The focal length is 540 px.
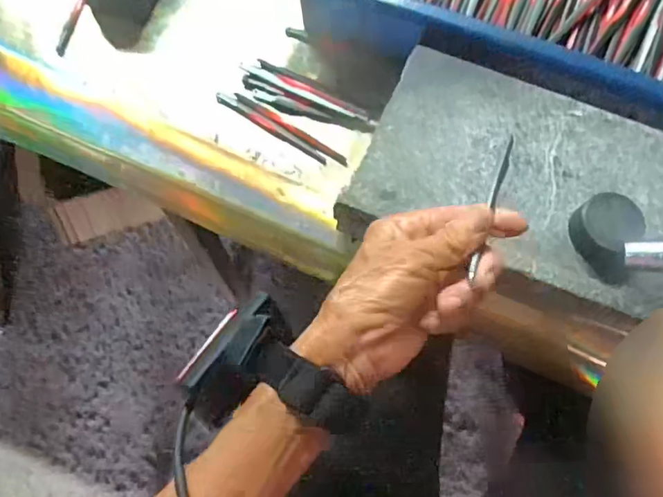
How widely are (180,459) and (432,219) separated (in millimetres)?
180

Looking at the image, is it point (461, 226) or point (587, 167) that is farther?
point (587, 167)

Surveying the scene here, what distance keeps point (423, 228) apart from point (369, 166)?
0.074 m

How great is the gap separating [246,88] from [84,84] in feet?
0.427

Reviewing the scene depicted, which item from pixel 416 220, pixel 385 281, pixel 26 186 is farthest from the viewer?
pixel 26 186

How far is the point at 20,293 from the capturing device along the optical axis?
897 millimetres

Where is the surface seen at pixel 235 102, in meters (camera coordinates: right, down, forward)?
(-0.074, -0.113, 0.422)

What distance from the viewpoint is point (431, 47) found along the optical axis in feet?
1.272

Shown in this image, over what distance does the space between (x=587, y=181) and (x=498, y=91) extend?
0.278ft

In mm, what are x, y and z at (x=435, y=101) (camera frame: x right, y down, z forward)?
(71, -100, 372)

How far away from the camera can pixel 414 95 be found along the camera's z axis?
373 mm

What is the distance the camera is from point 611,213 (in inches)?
13.02

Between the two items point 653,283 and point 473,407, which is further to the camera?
point 473,407

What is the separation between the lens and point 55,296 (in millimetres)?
899

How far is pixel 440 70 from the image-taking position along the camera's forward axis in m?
0.379

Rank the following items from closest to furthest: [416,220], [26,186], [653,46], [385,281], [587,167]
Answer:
[385,281] < [416,220] < [587,167] < [653,46] < [26,186]

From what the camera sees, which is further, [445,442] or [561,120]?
[445,442]

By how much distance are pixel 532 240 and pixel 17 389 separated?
2.815 feet

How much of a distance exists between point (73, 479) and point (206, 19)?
0.726m

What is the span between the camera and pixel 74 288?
901 millimetres

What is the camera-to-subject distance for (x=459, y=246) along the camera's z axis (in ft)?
0.921

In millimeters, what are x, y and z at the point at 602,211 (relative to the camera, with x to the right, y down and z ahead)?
(165, -22, 331)

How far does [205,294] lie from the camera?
929mm
